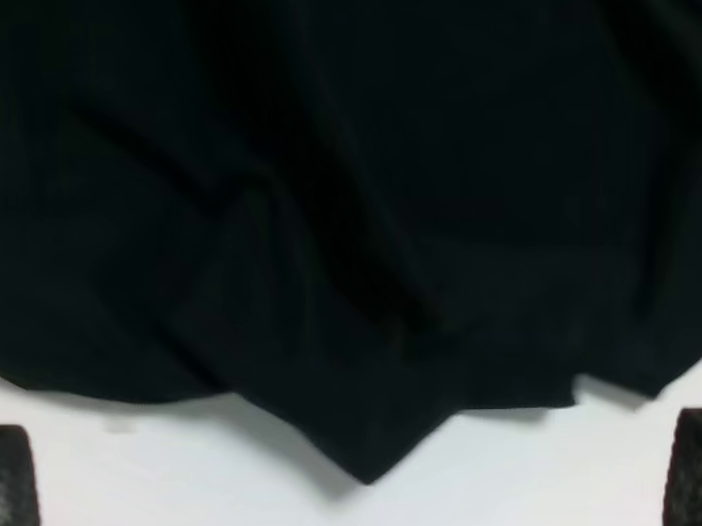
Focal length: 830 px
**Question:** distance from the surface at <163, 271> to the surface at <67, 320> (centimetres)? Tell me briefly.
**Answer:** About 3.5 centimeters.

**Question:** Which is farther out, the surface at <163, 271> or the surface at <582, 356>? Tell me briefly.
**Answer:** The surface at <582, 356>, I'd say.

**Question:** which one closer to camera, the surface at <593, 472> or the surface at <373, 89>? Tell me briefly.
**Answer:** Closer: the surface at <373, 89>

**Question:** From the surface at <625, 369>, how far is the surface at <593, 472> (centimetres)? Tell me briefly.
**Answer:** Looks like 4.8 centimeters.

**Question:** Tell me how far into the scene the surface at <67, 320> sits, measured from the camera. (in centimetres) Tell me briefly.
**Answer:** Maybe 26.8 centimeters.

